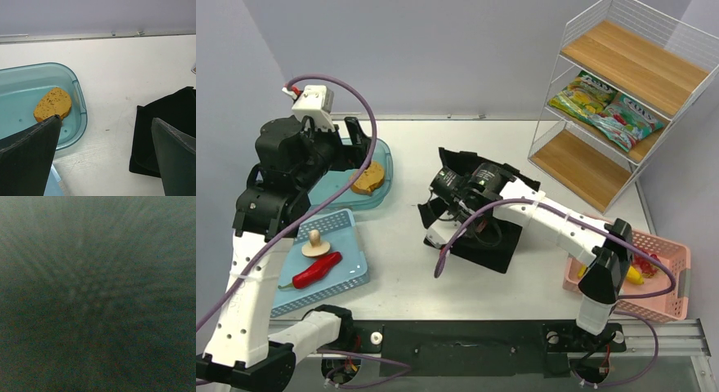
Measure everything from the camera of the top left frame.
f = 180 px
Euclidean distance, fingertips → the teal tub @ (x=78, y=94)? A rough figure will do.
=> Around 35 centimeters
